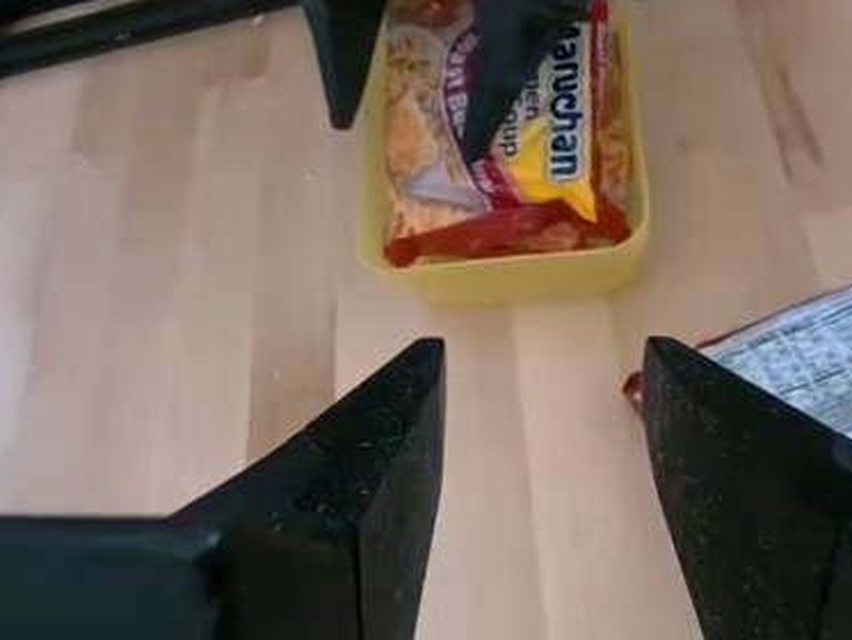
Q1. How far away is the yellow bin located at (503, 270) from the hand's fingertips?
A1. 20.2 cm

Q2. How far away is the dark red packet located at (501, 126) from the hand's fingertips?
A2. 20.1 cm

